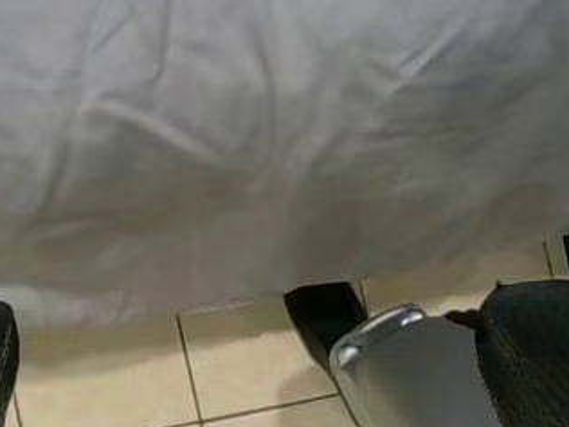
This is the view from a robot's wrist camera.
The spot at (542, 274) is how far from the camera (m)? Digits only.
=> 0.73
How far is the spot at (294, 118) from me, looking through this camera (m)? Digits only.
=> 0.30
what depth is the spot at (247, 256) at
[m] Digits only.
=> 0.39
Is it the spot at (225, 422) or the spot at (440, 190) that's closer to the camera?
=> spot at (440, 190)
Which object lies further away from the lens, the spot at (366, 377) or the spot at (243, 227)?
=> spot at (366, 377)
